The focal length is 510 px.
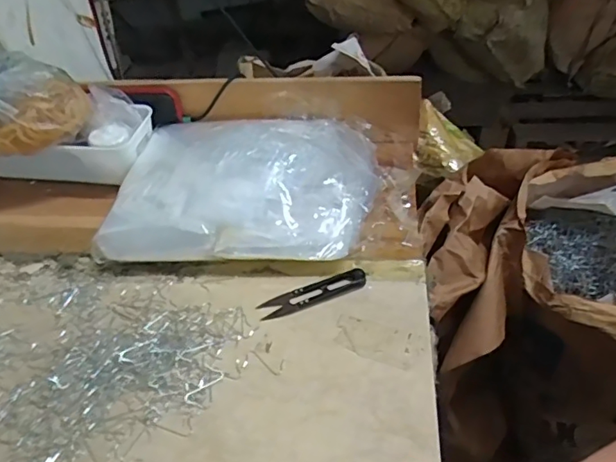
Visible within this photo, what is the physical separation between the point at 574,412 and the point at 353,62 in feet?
2.40

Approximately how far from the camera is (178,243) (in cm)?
50.3

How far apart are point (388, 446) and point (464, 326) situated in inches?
9.69

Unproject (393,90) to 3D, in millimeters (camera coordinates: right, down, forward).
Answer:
(98, -160, 583)

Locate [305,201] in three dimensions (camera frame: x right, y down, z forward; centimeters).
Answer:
(-0.2, -2.9, 49.6)

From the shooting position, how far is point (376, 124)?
607 millimetres

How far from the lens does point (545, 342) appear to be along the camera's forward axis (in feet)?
1.98

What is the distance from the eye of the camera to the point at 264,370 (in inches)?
16.96

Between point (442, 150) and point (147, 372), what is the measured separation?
461 mm

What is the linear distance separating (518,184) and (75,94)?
53.6 cm

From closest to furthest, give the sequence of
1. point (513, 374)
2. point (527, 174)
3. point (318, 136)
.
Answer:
point (318, 136) < point (527, 174) < point (513, 374)

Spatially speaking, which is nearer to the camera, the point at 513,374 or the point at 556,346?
the point at 556,346

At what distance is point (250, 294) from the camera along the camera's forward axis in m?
0.49

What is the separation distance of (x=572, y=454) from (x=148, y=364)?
0.60m

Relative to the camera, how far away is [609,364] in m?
0.55

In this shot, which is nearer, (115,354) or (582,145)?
(115,354)

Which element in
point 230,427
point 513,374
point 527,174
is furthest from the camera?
point 513,374

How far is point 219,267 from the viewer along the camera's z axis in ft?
1.68

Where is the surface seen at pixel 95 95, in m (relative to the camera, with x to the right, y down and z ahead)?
(-0.233, -0.148, 0.579)

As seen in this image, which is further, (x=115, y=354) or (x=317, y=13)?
(x=317, y=13)

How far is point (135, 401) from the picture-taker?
1.378 ft

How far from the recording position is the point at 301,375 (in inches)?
16.65

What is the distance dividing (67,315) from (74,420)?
11.2 cm
